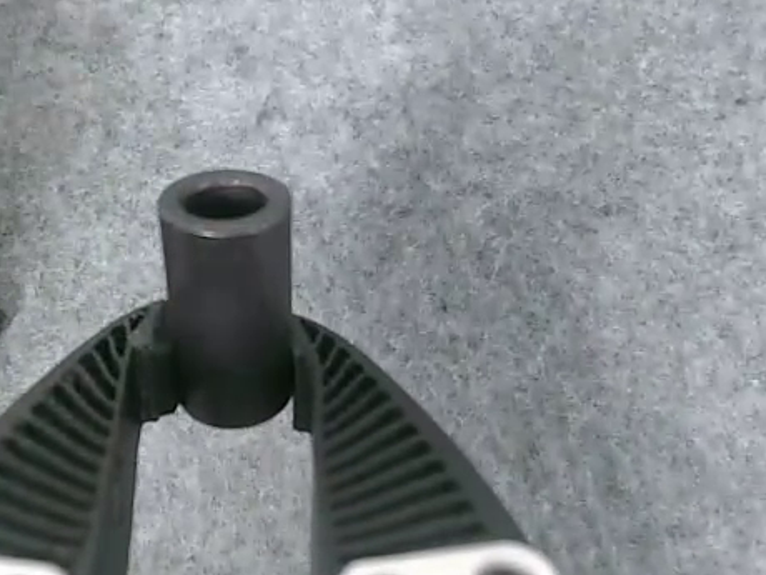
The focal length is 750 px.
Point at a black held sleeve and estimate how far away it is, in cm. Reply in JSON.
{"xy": [223, 259], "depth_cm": 10.5}
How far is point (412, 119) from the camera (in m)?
0.241
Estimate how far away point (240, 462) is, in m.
0.214
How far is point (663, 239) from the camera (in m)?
0.222
